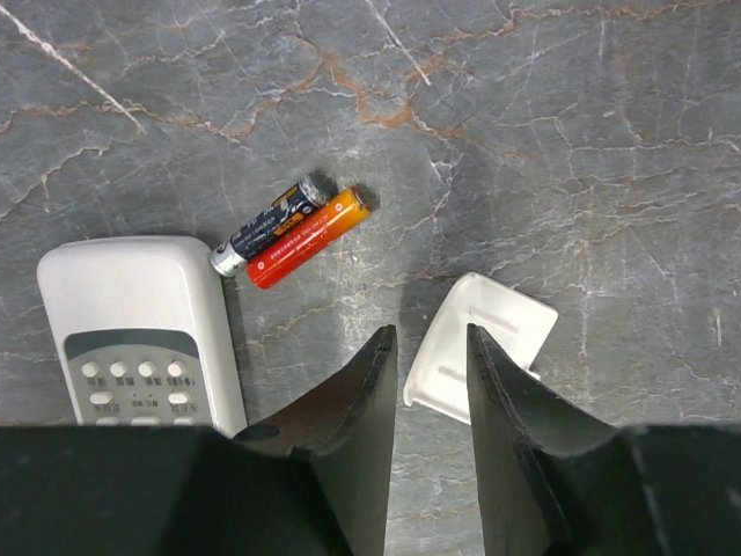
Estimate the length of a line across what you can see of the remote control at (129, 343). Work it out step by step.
Real size ≈ 5.4 cm
Opposite edges: (60, 356), (227, 325)
Size in pixels = √((227 − 60)² + (356 − 325)²) = 170 px
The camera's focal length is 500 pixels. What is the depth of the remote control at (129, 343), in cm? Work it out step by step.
Distance = focal length × real size / size in pixels = 500 × 5.4 / 170 = 15.9 cm
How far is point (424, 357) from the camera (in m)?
0.17
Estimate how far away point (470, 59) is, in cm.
14.1
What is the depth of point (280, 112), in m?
0.15
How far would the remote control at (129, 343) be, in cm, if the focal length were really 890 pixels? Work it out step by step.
Distance = focal length × real size / size in pixels = 890 × 5.4 / 170 = 28.3 cm
